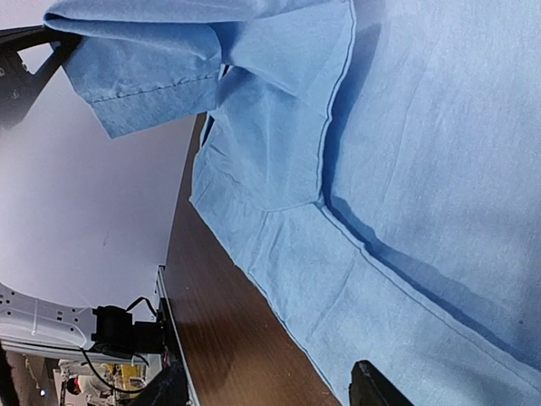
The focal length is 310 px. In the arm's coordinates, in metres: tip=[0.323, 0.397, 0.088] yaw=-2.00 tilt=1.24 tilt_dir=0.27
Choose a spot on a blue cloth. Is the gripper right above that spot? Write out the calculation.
Blue cloth: pixel (382, 221)
Where the gripper would land: (387, 362)
Offset right in the picture ~ 0.004 m
Offset up in the picture ~ 0.066 m
Picture right, in the arm's axes = (cos(yaw), sin(yaw)) = (cos(-2.00), sin(-2.00)) = (-0.416, -0.909)
Picture up, in the arm's axes = (-sin(yaw), cos(yaw)) = (0.909, -0.416)
Move = offset right * picture right + offset up * picture up = 0.004 * (-0.416, -0.909) + 0.066 * (0.909, -0.416) = (0.058, -0.031) m
Target = tip + move = (0.323, 0.397) + (0.058, -0.031) = (0.381, 0.366) m
Distance to move = sqrt(0.058**2 + (-0.031)**2) = 0.066 m
Lined up (within 0.02 m)? 0.066 >= 0.02, so no
